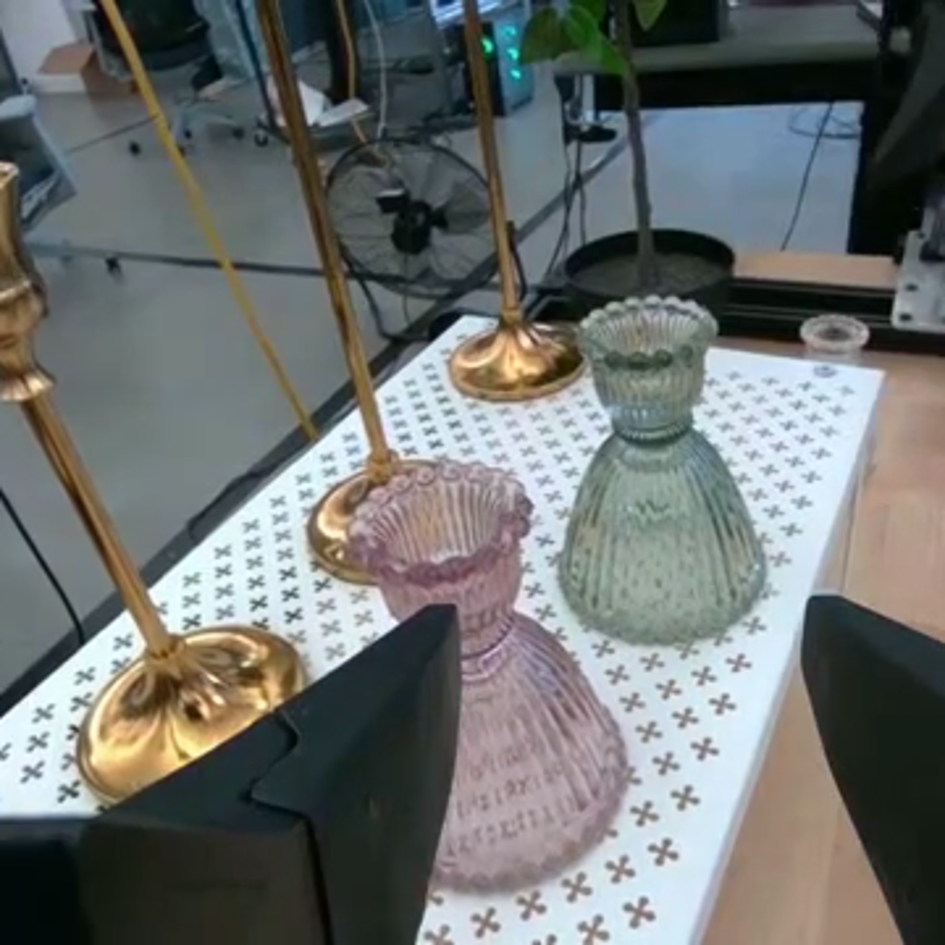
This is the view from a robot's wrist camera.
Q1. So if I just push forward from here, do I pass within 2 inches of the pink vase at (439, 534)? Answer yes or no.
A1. yes

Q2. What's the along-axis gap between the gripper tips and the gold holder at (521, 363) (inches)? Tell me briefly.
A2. Approximately 11.3 inches.

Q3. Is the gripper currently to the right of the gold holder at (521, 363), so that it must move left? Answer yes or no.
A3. yes

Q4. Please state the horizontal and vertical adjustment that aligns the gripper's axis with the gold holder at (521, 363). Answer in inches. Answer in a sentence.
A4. To line the gripper up with the gold holder at (521, 363) in its own frame, it should move 0.9 inches to the left and 1.0 inches down.

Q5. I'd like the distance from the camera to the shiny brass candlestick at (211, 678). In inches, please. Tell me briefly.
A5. Estimated at 9.6 inches.

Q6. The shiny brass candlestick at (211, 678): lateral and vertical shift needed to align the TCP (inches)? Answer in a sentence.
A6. Move 4.2 inches to the left and 3.2 inches down.

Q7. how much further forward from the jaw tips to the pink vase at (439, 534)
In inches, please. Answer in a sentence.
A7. It's 2.6 inches.

